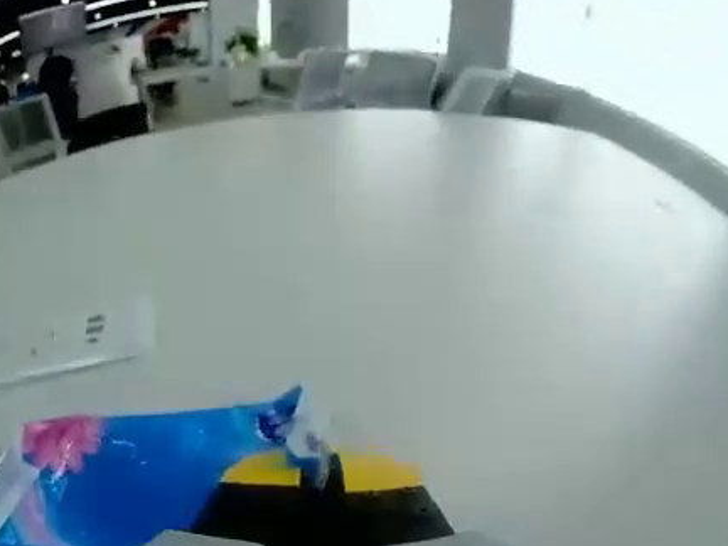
Would the surface at (312, 74) be farther from the viewpoint than the surface at (331, 415)? Yes
What is the depth value of the surface at (246, 66)? [centimeters] A rough figure will do. Leave out the unit. 236
Is the surface at (248, 19) further back in the scene than the surface at (615, 321)? Yes
Taking depth into account, what's the distance between the surface at (248, 19) and the surface at (105, 289)? [centimeters] A rough figure will do. Leave out the unit. 535
For the log: distance between the surface at (331, 415) and the surface at (344, 157)? [centimeters] A rough figure will do. Leave out the unit. 38
I'd like the distance from the camera to the surface at (105, 289). [centimeters] A rough figure will do. Leave out the unit. 21
So how far is the surface at (615, 321) from the surface at (312, 74)? [centimeters] A rough figure will do. Leave out the unit. 220
If I'm looking through this camera, how far away is the surface at (344, 157)? [centimeters] A rough figure will do. Leave out the unit. 47
